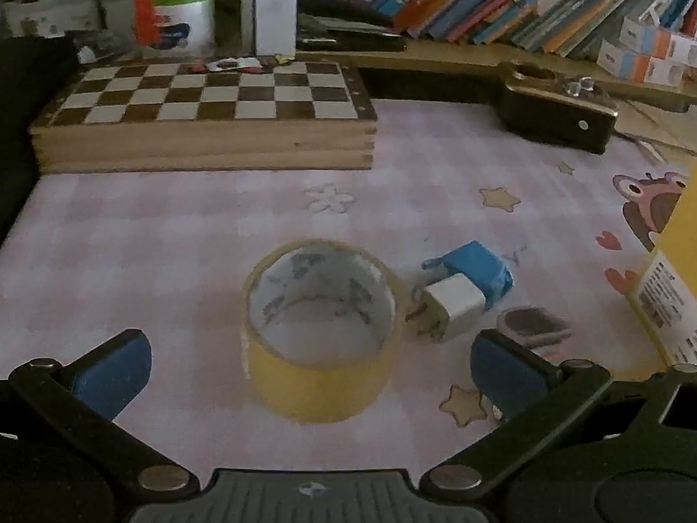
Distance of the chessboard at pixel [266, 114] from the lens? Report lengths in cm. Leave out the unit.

37.7

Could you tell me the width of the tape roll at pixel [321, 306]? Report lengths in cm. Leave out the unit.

7.3

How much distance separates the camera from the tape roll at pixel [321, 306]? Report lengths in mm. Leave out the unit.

287

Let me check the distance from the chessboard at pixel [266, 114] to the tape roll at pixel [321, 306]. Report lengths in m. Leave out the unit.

0.163

